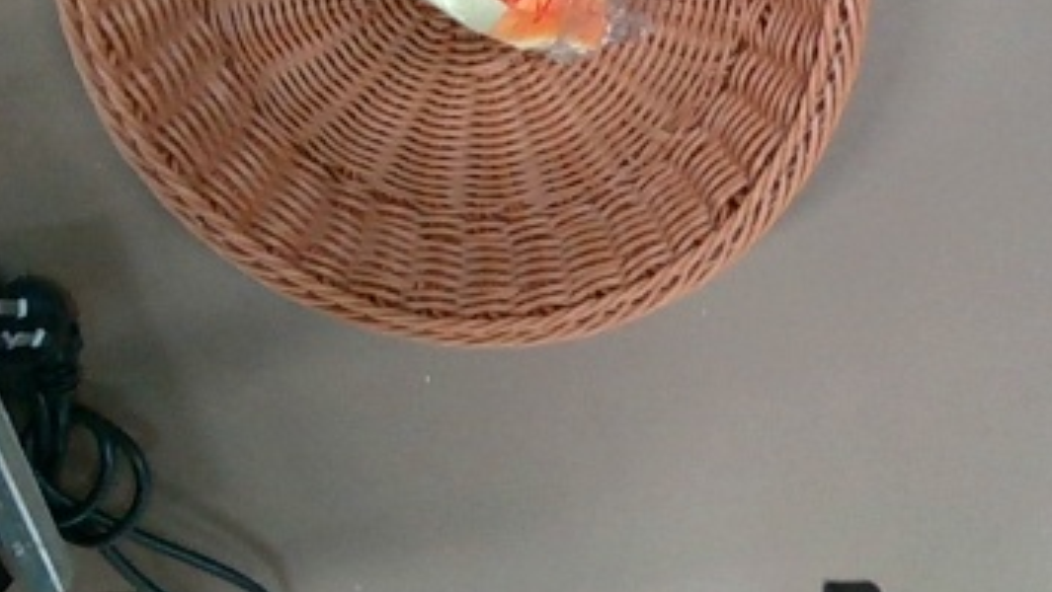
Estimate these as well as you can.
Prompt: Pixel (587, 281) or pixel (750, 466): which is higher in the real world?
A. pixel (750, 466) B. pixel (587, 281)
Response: B

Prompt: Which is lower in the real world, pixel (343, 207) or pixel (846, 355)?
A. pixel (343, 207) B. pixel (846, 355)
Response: B

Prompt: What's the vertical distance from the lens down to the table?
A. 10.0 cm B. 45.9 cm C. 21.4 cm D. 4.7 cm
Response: B

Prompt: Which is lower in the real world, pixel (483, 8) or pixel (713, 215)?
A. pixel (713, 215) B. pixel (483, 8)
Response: A

